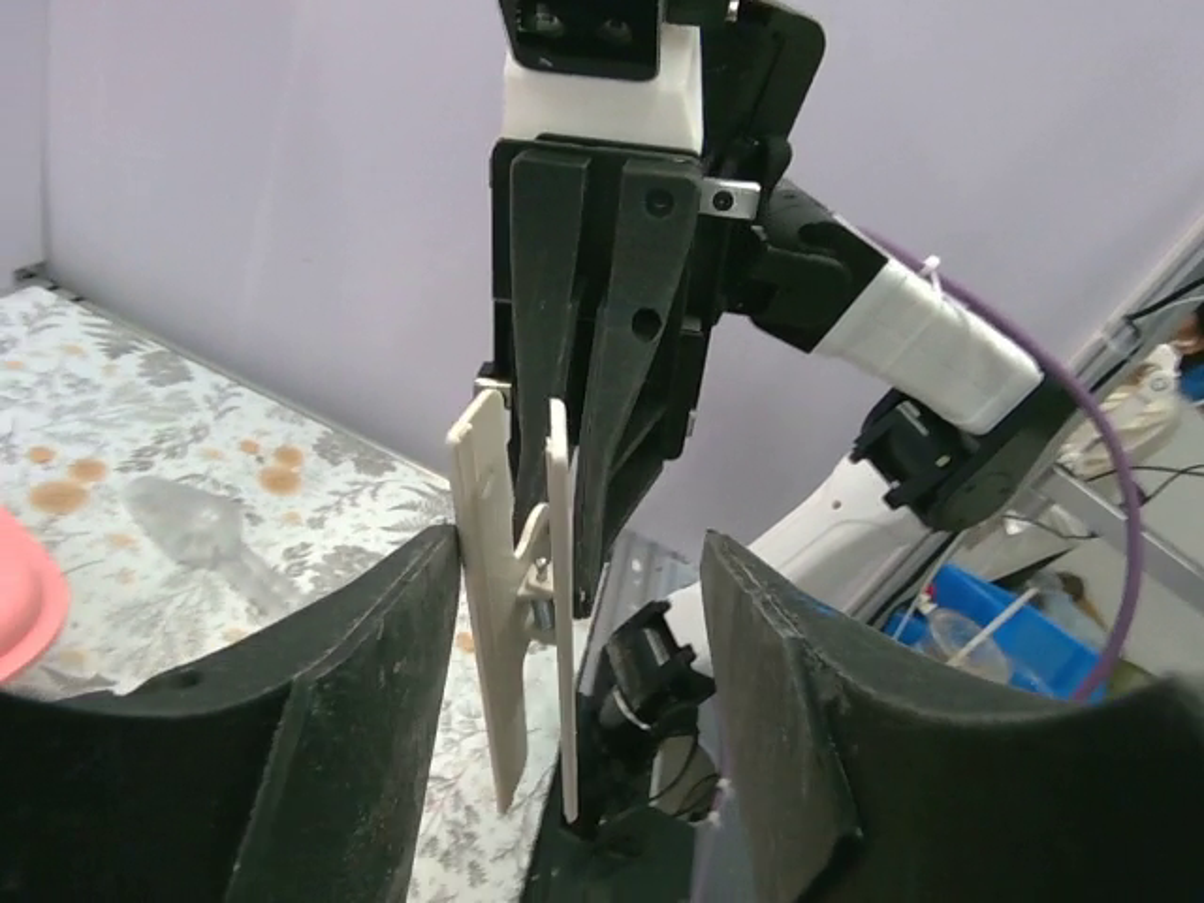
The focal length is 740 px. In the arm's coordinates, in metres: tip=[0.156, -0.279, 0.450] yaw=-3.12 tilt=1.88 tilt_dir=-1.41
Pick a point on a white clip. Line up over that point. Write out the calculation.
White clip: pixel (512, 578)
Going straight down, the gripper lands at: (516, 665)
Gap right in the image ~ -0.008 m
Gap up in the image ~ 0.011 m
Image right, in the arm's axes = (cos(yaw), sin(yaw)) = (cos(-3.12), sin(-3.12)) = (-1.000, -0.022)
Image up, in the arm's axes = (-sin(yaw), cos(yaw)) = (0.022, -1.000)
Move = gap right * image right + gap up * image up = -0.008 * (-1.000, -0.022) + 0.011 * (0.022, -1.000) = (0.008, -0.011) m
Target = tip + move = (0.156, -0.279) + (0.008, -0.011) = (0.164, -0.290) m
Length of the move = sqrt(0.008**2 + (-0.011)**2) = 0.014 m
Lined up before moving (within 0.02 m)? 0.014 < 0.02, so yes
